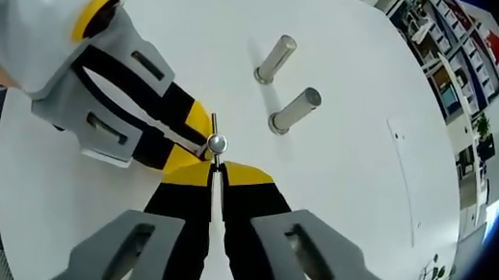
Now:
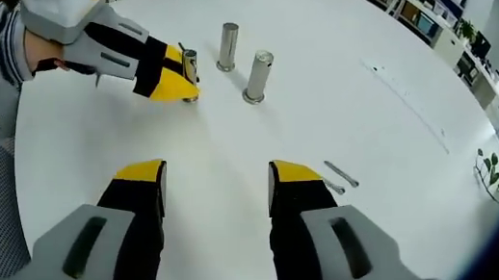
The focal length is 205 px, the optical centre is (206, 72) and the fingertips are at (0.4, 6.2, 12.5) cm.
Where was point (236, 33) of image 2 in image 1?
[291, 52]
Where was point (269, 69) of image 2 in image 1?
[310, 111]
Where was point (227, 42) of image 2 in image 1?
[277, 56]
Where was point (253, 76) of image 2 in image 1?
[290, 108]
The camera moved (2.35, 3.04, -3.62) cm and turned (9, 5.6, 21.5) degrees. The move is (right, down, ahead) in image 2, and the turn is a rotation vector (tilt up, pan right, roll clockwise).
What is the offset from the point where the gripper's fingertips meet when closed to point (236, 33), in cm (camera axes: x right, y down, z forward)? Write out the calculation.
Same point in image 1: (291, 52)
Lens distortion: too large to triangulate
Depth by eye ~ 24.1 cm
Right of the camera ~ 3.6 cm
Down from the camera ~ -4.8 cm
From the fingertips = (right, down, depth) - fingertips = (3.6, -4.8, 24.1) - (0.4, 6.2, 12.5) = (3.2, -11.0, 11.6) cm
Between the fingers? no
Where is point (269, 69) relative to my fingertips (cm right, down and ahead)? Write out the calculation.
Same point in image 1: (310, 111)
Lens distortion: large, but it has little effect on this depth
Corrected for the turn = (310, 111) rotated by (-9, -5.6, -21.5) degrees = (301, 105)
Parallax in y = 105 - 69 = 36 px
Pixels from centre = 105 - 72 = 33 px
Depth = (focal length * move down - pixels from centre * move ahead) / parallax = (205 * 3.04 - 33 * (-3.62)) / 36 = (623.2 - (-119.46)) / 36 = 742.66 / 36 = 20.6 cm
Right of the camera ~ 6.5 cm
Down from the camera ~ -0.3 cm
From the fingertips = (right, down, depth) - fingertips = (6.5, -0.3, 20.6) - (0.4, 6.2, 12.5) = (6.1, -6.5, 8.1) cm
Between the fingers? no
